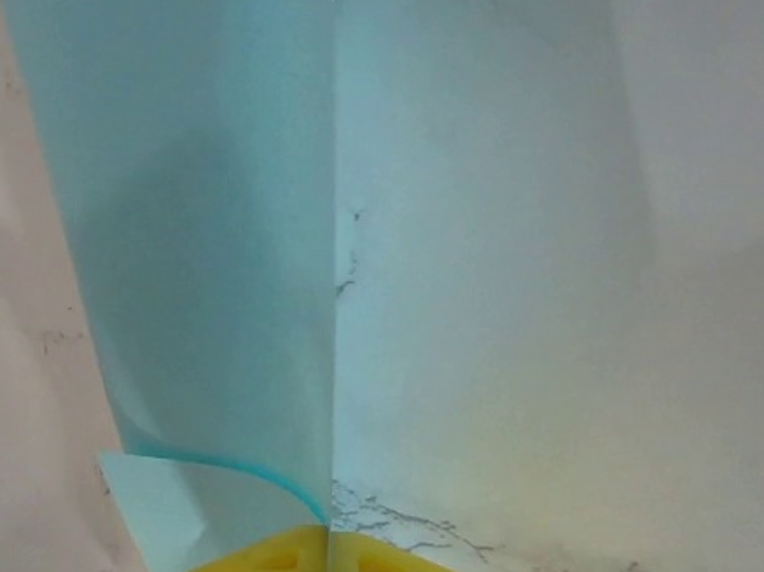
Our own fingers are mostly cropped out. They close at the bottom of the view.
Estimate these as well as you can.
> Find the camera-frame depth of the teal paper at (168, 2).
9.5 cm.
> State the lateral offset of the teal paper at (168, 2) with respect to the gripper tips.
2.3 cm to the left.
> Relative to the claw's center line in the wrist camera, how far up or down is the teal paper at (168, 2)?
7.0 cm up.
